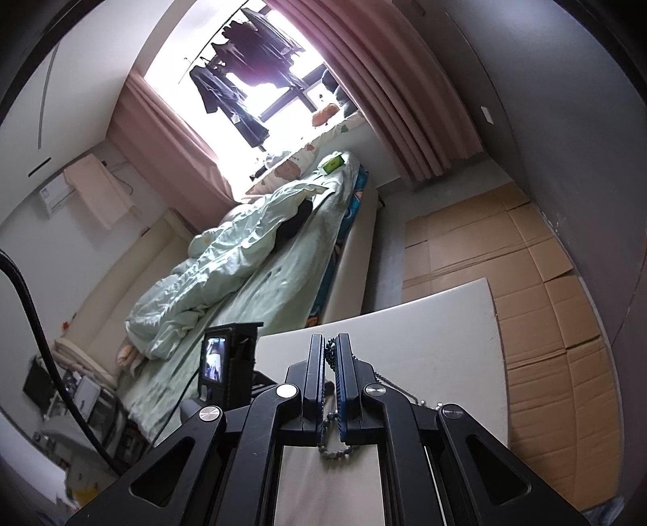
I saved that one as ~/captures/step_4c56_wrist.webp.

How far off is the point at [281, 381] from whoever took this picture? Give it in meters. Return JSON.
{"value_m": 0.37}
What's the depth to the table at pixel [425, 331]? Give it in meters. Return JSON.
{"value_m": 0.27}
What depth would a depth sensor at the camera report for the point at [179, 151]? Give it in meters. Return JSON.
{"value_m": 1.62}
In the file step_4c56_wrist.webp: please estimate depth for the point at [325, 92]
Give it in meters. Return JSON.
{"value_m": 2.03}
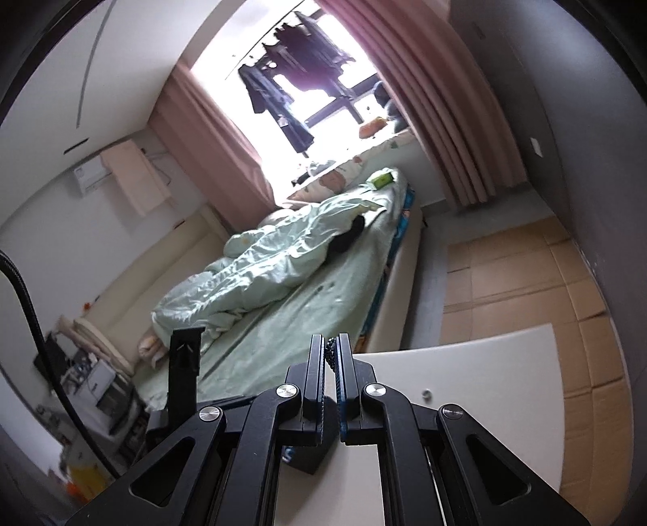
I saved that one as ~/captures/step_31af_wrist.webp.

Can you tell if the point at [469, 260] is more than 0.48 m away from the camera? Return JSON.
{"value": true}
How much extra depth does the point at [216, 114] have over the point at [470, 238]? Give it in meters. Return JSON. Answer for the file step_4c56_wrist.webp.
{"value_m": 1.24}
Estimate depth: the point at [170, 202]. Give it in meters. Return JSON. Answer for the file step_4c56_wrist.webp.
{"value_m": 2.16}
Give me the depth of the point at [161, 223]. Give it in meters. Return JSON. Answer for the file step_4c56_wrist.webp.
{"value_m": 2.23}
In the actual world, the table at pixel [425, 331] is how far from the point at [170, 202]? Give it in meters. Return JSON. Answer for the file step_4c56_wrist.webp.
{"value_m": 2.71}
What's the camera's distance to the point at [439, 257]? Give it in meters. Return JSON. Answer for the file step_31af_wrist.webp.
{"value_m": 1.26}
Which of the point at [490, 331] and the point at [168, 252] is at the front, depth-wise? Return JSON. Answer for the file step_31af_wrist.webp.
{"value": "point at [490, 331]"}
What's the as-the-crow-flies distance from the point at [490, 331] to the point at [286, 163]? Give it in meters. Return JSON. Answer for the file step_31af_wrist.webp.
{"value_m": 2.57}
